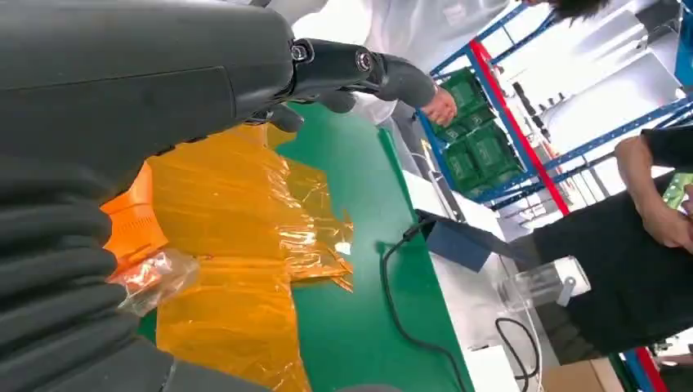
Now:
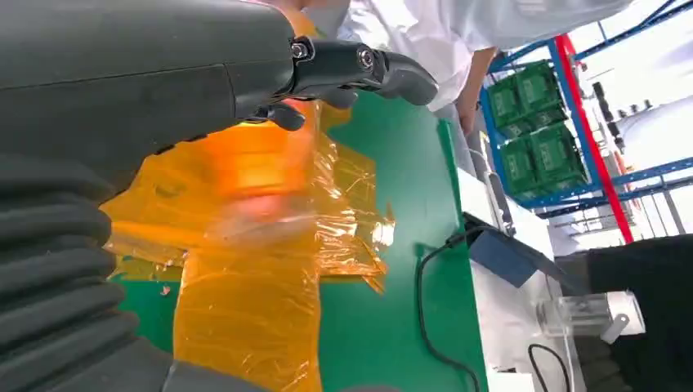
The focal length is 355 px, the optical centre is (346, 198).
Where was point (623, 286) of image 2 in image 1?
[566, 254]
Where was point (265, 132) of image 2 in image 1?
[217, 156]
